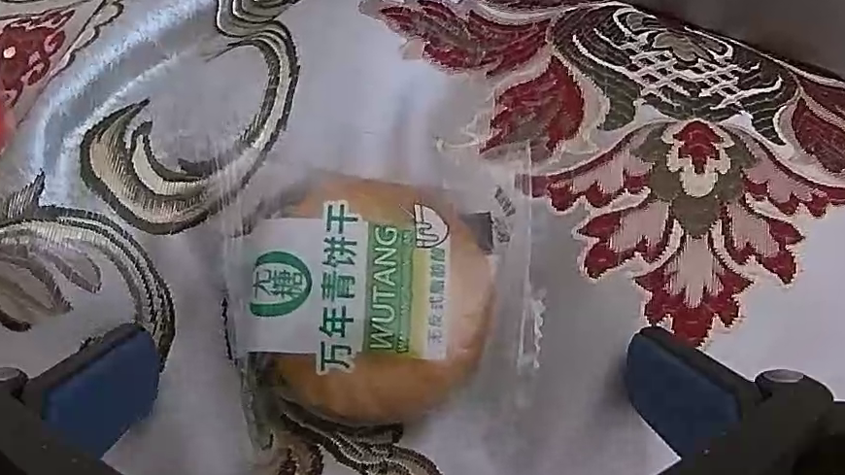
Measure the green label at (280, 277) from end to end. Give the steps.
Real span: about 1.2 cm
Edge pixels: (280, 251), (280, 317)
Span in the image = 317 - 251 = 66 px
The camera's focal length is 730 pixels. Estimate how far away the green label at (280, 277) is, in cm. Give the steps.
Distance = focal length * real span / span in the image = 730 * 1.2 / 66 = 13.3 cm
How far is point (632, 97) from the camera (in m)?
0.18
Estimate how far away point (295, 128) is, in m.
0.17
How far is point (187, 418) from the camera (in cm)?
13.9
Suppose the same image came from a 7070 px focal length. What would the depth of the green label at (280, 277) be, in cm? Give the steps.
Distance = focal length * real span / span in the image = 7070 * 1.2 / 66 = 128.5 cm
